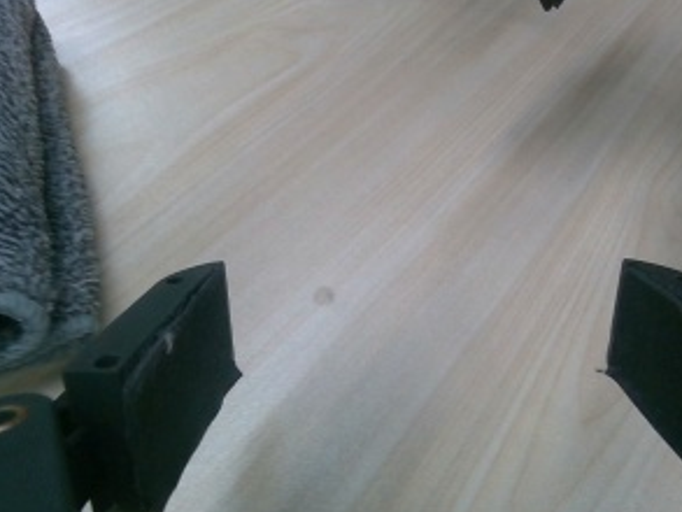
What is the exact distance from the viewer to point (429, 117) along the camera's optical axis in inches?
7.82

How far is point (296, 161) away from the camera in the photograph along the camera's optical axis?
0.599 ft

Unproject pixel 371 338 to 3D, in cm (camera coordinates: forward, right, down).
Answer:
(14.8, 0.9, 2.4)

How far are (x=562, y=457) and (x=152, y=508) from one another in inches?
4.20

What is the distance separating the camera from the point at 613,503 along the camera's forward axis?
126 mm

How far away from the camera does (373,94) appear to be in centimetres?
20.4

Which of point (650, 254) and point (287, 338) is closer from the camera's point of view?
point (287, 338)

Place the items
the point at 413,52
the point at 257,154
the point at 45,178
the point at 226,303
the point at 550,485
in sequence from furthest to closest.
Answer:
the point at 413,52 → the point at 257,154 → the point at 45,178 → the point at 550,485 → the point at 226,303

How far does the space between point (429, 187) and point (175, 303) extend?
117 millimetres

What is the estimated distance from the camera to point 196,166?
0.18 m

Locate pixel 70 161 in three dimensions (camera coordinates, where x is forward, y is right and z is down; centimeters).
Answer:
(16.4, -8.5, -3.0)

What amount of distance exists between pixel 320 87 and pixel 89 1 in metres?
0.11

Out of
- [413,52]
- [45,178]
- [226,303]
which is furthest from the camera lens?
[413,52]

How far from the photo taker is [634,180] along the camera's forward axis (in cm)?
18.7

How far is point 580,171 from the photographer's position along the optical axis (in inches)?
7.41

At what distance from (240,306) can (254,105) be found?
0.280 feet

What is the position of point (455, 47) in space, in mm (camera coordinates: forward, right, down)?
(224, 51, -94)

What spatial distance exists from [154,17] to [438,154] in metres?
0.14

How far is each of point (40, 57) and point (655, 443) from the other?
234 millimetres

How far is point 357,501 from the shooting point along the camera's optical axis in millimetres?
125

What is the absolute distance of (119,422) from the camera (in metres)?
0.07

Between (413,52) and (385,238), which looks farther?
(413,52)

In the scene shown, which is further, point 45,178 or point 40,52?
point 40,52
